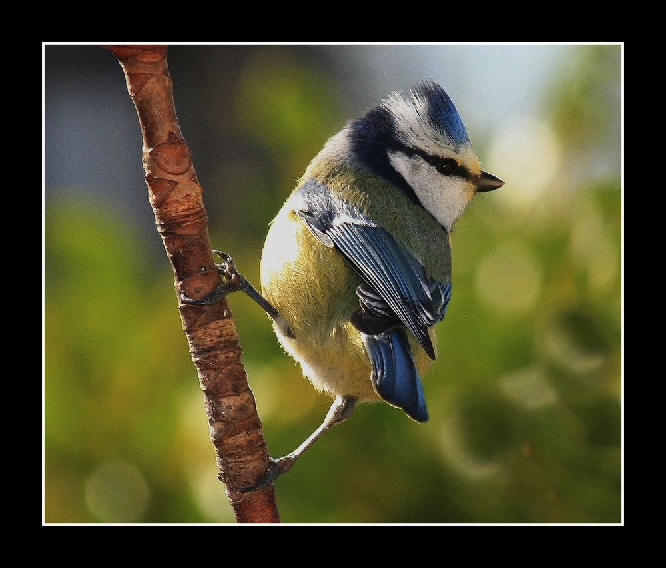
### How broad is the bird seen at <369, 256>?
~0.045 metres.

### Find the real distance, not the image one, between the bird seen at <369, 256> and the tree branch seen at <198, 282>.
~0.042 metres.

